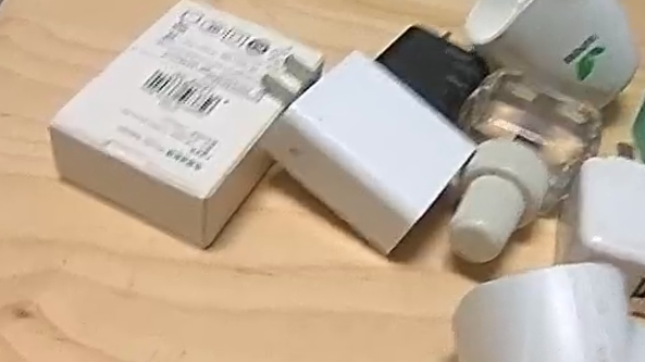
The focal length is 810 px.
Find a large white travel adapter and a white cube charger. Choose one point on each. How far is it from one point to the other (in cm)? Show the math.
Large white travel adapter: pixel (358, 141), depth ≈ 23.4 cm
White cube charger: pixel (630, 214), depth ≈ 24.0 cm
Gap in the image plane ≈ 8.5 cm
Depth gap = 24.0 − 23.4 = 0.6 cm
Distance = √(gap in the image plane² + depth gap²) = √(8.5² + 0.6²) = 8.5 cm
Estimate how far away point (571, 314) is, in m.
0.179
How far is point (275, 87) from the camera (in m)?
0.249
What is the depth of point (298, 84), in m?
0.251
